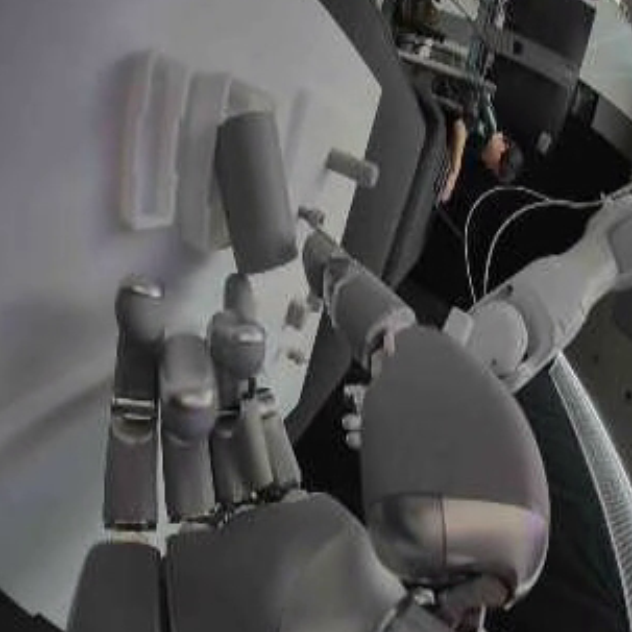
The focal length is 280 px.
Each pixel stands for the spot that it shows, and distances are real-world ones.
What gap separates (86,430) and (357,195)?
33.7cm

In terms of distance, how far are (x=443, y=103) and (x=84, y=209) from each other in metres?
1.513

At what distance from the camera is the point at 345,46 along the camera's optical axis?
0.607 feet

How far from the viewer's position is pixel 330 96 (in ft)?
0.639

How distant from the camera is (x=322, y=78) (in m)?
0.177

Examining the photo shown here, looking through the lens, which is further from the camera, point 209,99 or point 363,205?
point 363,205

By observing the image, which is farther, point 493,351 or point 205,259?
point 493,351

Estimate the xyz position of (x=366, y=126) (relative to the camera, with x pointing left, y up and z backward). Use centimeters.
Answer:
(-5.5, 16.7, -27.9)

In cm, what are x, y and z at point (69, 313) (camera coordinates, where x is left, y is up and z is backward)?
(10.1, 0.2, -8.8)

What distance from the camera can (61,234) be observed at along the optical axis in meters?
0.075

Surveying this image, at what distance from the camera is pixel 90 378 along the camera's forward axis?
0.105m

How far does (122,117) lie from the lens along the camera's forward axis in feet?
0.262

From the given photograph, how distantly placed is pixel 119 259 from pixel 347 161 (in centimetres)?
17.4

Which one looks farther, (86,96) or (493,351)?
(493,351)

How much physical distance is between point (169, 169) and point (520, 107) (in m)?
1.296

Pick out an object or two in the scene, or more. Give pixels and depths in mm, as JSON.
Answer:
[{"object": "grey bar", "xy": [257, 190], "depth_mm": 114}]

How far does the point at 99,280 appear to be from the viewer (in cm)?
9.6

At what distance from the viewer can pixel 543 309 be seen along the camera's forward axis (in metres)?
0.322
